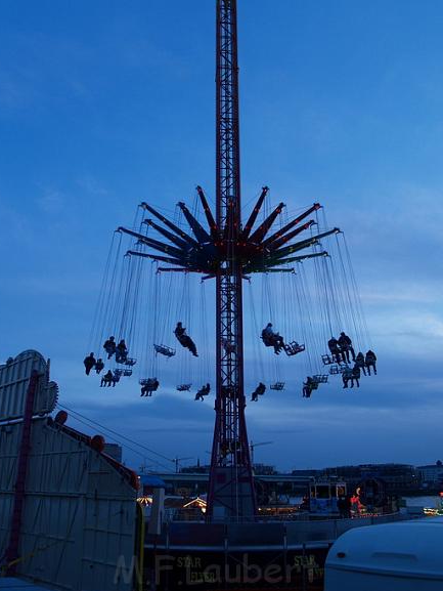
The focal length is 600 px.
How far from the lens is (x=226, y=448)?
32242 mm

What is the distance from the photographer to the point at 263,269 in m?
37.6

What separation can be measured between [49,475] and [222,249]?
19.2 m

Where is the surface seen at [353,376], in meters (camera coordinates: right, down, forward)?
(7.32, 4.48, 33.18)

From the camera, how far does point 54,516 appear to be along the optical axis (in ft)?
58.9

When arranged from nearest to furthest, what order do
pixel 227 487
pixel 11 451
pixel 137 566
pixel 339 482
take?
pixel 137 566
pixel 11 451
pixel 227 487
pixel 339 482

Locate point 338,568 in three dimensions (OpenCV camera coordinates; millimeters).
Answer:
(1733, 4056, 8942)

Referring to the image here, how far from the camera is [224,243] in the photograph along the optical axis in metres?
35.1

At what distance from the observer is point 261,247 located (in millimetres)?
35090

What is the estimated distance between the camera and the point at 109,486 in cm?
1556

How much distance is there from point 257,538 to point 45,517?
388 inches

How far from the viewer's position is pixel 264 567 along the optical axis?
24.4m

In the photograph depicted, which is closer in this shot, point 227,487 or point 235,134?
point 227,487

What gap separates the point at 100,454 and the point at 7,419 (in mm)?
7939

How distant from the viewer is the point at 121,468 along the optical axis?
1546 cm

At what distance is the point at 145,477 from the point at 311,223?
35213 mm

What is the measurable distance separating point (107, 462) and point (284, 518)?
1578 centimetres

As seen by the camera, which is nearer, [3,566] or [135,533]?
[135,533]

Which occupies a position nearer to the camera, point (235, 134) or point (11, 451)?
point (11, 451)

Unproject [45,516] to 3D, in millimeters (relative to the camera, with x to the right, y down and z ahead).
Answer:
(-5445, 6835, 18531)

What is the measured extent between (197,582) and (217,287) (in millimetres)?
16227

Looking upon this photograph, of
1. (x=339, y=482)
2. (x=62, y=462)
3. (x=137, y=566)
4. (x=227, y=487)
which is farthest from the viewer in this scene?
(x=339, y=482)

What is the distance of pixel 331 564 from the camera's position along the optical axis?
29.8 feet
